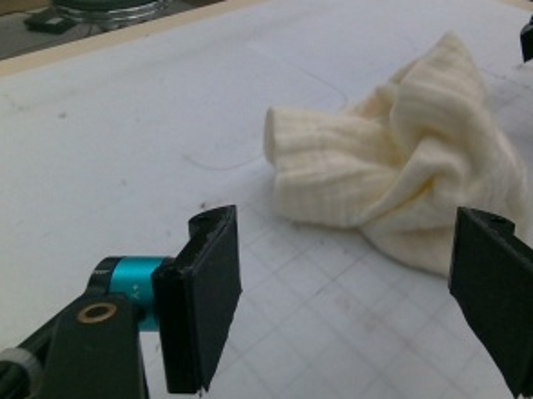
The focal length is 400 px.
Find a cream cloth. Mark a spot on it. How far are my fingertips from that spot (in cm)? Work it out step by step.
Where the fingertips would meet: at (342, 241), depth ≈ 11.4 cm
Cream cloth: at (381, 165), depth ≈ 22.3 cm
Forward = object depth - fingertip depth = 22.3 - 11.4 = 10.9 cm
Right of the fingertips ≈ 3.2 cm
Down from the fingertips ≈ -3.6 cm
Straight-line distance = √(forward² + right² + down²) = √(10.9² + 3.2² + (-3.6)²) = 11.9 cm
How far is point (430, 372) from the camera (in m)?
0.172
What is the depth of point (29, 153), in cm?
26.6
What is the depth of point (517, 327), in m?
0.077
